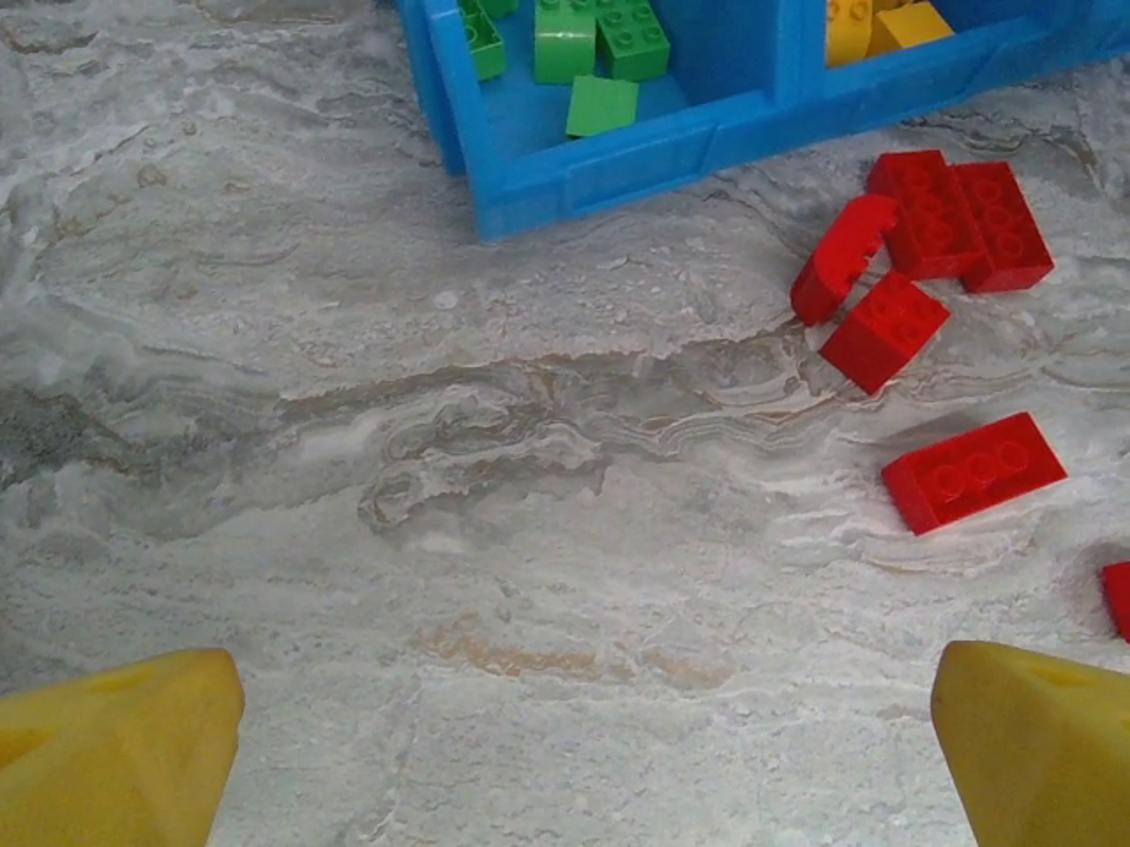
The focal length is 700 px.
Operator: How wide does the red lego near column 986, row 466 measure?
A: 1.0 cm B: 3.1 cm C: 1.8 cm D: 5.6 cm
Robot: B
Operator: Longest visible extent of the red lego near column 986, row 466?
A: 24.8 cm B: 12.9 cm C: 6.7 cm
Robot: C
